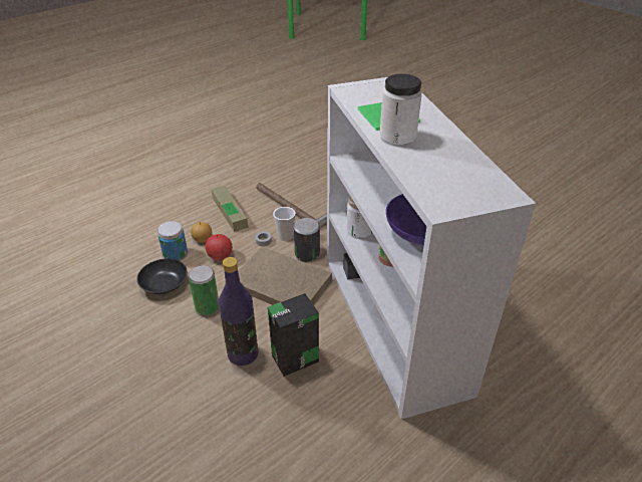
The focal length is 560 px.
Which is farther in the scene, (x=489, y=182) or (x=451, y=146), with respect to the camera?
(x=451, y=146)

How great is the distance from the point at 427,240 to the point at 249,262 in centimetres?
77.3

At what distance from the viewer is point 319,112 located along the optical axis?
2330mm

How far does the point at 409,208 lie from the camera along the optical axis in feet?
3.859

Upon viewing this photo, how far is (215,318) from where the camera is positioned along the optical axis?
4.777 ft

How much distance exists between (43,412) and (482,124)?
72.05 inches

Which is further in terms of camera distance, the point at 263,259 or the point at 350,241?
the point at 263,259

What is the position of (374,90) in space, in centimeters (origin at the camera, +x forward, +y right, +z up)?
(124.7, 12.0, 33.4)

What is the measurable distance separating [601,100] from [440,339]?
182.8 cm

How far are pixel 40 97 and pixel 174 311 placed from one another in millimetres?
1514

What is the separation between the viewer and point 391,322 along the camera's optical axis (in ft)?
3.904

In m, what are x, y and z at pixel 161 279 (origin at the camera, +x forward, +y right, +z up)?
(1.563, -0.447, -0.108)

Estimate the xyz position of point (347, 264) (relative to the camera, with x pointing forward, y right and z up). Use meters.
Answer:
(1.511, 0.072, -0.064)

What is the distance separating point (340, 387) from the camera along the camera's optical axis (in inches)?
50.96

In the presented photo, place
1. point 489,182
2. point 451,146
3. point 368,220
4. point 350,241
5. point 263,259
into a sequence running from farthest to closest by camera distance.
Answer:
point 263,259 > point 350,241 > point 368,220 > point 451,146 > point 489,182

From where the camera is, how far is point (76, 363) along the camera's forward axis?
1348 mm

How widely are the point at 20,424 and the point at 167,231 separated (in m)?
0.599

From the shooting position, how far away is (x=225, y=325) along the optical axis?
4.143 ft

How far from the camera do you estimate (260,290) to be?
4.907ft

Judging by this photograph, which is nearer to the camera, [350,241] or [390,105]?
[390,105]

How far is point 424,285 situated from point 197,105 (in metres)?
1.710

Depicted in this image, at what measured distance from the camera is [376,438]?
3.920 ft

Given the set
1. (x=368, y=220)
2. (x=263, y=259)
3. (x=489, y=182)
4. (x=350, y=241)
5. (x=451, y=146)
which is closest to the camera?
(x=489, y=182)
